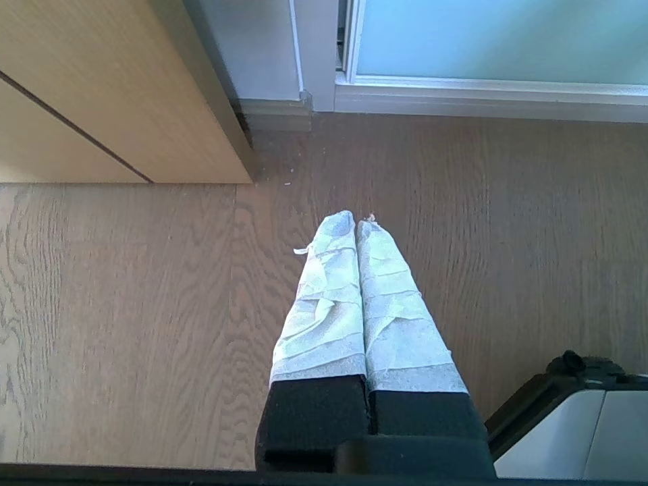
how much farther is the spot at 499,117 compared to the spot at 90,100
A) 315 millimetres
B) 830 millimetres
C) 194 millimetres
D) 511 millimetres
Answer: A) 315 millimetres
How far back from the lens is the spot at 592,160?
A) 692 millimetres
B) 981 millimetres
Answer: A) 692 millimetres
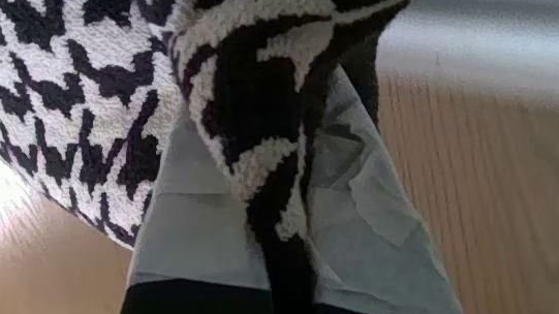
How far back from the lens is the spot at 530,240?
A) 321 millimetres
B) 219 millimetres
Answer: A) 321 millimetres
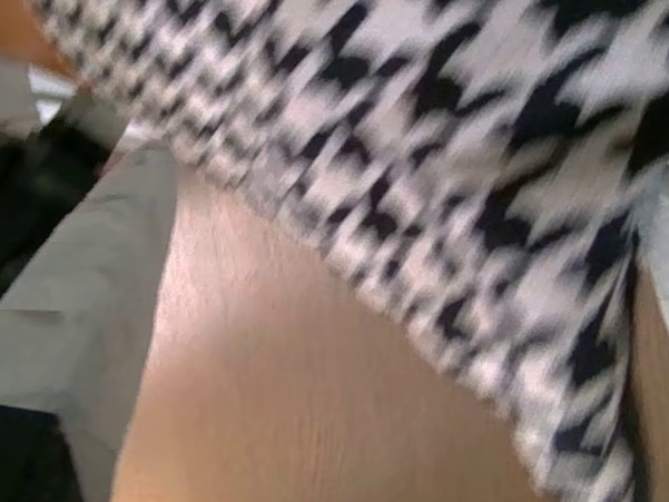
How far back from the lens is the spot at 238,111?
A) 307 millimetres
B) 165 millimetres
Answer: B) 165 millimetres
